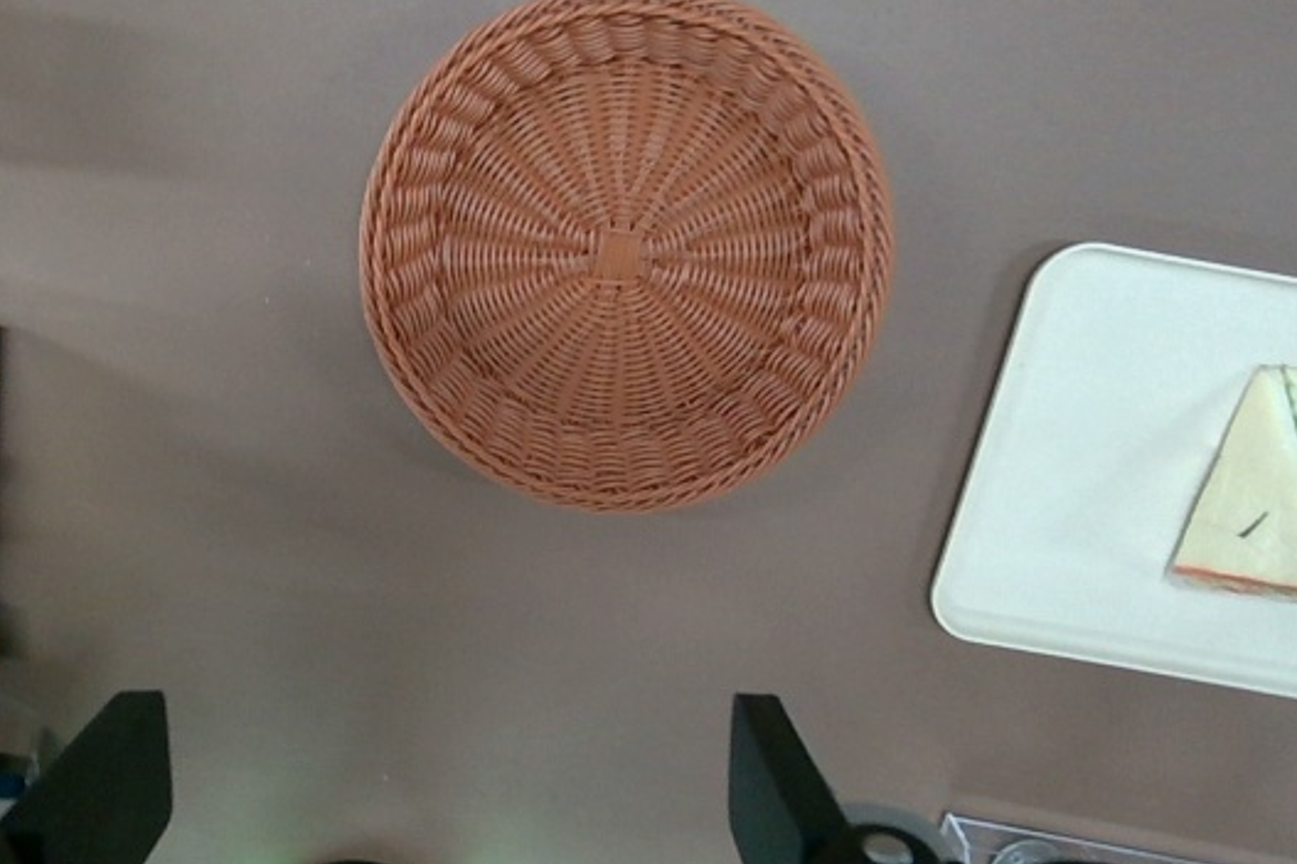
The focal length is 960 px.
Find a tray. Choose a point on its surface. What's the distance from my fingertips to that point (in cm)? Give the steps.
Where the fingertips would meet: pixel (457, 707), depth ~ 16.3 cm
Tray: pixel (1089, 491), depth ~ 60.2 cm
Forward = object depth - fingertip depth = 60.2 - 16.3 = 43.9 cm
Right of the fingertips ~ 36.7 cm
Down from the fingertips ~ 0.4 cm
Total distance = sqrt(forward**2 + right**2 + down**2) = sqrt(43.9**2 + 36.7**2 + 0.4**2) = 57.2 cm
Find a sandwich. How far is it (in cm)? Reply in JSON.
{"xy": [1258, 518], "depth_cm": 60.0}
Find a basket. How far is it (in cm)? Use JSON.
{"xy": [626, 242], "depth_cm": 56.0}
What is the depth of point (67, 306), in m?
0.608
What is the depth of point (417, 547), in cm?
64.1
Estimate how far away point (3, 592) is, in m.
0.668
